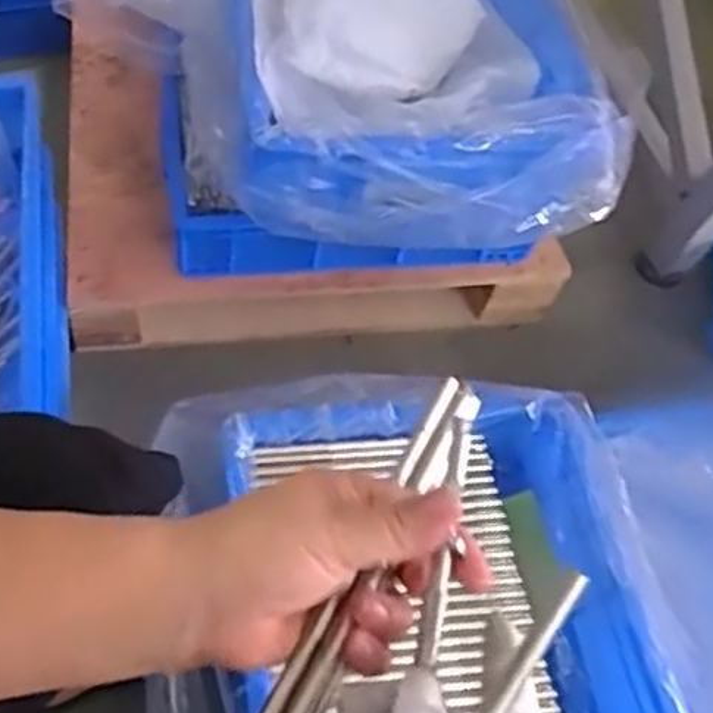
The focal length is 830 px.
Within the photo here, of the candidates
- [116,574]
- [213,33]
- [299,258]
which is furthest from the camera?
[299,258]

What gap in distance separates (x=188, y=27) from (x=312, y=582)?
0.662 metres

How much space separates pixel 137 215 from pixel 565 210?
1.474ft

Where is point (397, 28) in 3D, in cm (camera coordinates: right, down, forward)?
(4.2, -32.7, 80.1)

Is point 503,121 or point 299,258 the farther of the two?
point 299,258

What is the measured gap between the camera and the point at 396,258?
0.922 meters

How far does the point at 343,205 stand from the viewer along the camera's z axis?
720mm

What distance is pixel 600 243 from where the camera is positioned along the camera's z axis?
3.839 ft

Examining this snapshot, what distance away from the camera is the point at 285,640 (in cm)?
38.8

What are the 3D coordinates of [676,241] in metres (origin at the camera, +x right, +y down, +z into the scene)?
(0.369, -0.149, 1.075)

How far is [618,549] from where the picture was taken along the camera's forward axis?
0.748 m

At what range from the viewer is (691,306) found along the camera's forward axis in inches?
46.18

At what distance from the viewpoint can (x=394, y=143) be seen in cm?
67.3

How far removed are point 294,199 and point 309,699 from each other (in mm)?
423

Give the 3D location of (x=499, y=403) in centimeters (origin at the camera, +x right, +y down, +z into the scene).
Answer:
(11.4, 3.1, 77.5)

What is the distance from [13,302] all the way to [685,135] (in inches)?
31.52

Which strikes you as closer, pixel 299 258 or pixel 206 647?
pixel 206 647

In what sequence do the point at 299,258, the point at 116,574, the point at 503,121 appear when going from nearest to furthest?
1. the point at 116,574
2. the point at 503,121
3. the point at 299,258

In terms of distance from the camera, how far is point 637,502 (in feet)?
3.011

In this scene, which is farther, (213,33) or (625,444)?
(625,444)

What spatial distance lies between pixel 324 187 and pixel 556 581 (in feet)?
1.236

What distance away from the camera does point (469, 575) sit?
0.402 m

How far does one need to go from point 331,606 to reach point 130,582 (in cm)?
9.3
